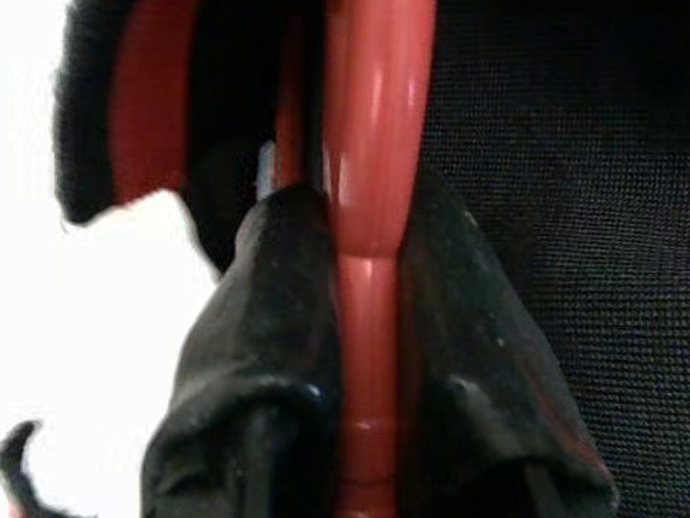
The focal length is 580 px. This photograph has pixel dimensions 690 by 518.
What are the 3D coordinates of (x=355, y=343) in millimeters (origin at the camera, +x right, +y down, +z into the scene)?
(1, 9, 63)

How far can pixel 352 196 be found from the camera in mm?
63

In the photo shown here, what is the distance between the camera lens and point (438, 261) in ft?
0.205

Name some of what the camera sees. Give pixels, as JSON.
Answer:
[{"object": "red hanger", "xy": [372, 110]}]

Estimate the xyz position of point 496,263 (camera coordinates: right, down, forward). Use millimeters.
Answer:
(17, 0, 66)

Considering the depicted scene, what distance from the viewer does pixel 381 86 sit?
0.059 metres

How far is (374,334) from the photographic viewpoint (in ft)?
0.209

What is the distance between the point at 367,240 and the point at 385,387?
16mm

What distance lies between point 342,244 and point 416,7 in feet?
0.085

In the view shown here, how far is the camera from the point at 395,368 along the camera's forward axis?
0.064 metres

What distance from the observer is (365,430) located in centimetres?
6.3

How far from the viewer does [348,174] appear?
2.45 inches

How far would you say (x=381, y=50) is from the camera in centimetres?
5.8
